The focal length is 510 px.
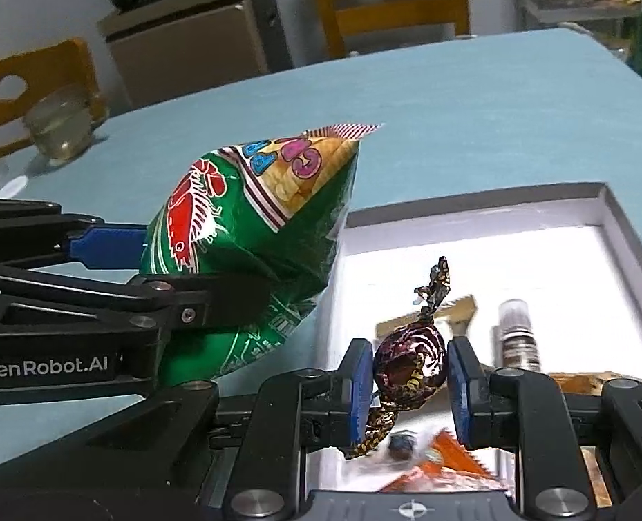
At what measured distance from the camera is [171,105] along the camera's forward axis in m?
0.708

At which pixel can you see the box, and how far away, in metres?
(585, 283), 0.292 metres

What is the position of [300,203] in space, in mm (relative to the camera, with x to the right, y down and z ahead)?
(-7, -19, 173)

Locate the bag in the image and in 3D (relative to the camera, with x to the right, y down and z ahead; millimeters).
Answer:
[256, 230], at (-22, -10, 175)

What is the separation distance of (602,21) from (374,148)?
4.026 feet

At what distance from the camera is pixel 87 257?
20.5 centimetres

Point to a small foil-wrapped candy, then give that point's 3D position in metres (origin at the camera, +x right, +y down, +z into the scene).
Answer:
[408, 362], at (0.023, 0.027, 0.134)

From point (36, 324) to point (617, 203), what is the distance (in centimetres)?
31.9

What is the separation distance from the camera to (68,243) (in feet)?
0.667

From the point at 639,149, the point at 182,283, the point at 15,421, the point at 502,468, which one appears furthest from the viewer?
the point at 639,149

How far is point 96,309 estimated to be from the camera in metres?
0.129

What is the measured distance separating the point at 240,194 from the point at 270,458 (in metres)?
0.121

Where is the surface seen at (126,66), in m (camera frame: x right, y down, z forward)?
(-0.516, -0.479, 1.186)

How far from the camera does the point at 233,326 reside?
0.581 ft

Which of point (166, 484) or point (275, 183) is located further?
point (275, 183)

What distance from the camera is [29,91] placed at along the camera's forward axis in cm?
76.2

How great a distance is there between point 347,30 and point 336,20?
0.046 metres

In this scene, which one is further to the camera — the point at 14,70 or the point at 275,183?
the point at 14,70

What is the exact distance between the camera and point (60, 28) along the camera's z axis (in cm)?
145.3

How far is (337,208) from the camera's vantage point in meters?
0.182
